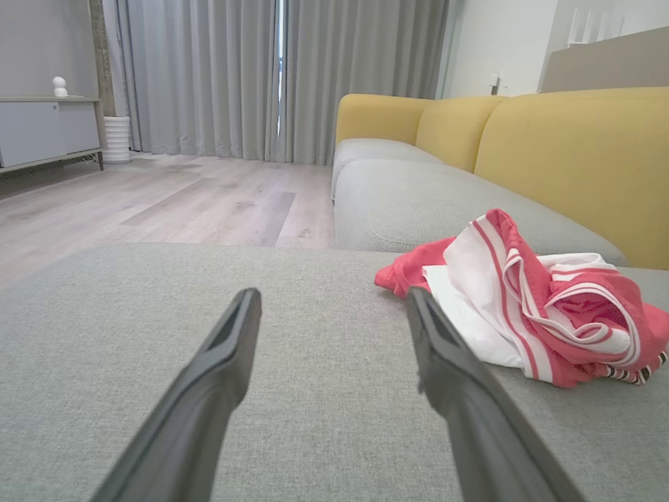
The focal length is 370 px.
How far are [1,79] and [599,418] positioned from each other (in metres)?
3.078

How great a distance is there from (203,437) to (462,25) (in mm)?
3515

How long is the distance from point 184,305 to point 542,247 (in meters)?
0.644

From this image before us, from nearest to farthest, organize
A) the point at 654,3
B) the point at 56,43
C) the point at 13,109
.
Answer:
the point at 654,3, the point at 13,109, the point at 56,43

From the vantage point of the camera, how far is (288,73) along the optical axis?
3458mm

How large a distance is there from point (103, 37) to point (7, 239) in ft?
7.139

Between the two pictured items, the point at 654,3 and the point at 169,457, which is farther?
the point at 654,3

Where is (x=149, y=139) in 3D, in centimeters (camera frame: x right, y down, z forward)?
(-182.6, -110.5, 362.4)

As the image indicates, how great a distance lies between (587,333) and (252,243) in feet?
4.593

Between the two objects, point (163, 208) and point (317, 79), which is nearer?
point (163, 208)

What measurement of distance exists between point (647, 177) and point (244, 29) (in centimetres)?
348.2

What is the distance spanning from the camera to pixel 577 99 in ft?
3.491

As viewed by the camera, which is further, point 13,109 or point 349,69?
point 349,69

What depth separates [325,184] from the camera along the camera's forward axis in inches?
109.71

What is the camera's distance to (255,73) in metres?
3.449

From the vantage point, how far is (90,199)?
6.416 ft

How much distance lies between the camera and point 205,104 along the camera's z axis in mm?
3541

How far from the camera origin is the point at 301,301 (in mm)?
342

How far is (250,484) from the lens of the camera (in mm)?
181

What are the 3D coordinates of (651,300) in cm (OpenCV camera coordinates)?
(35.6, 5.5, 40.0)

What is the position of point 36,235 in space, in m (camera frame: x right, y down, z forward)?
(-1.187, -0.061, 1.418)

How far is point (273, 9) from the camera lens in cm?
327.9

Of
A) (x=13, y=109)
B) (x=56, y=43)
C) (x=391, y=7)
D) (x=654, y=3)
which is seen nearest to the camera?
(x=654, y=3)
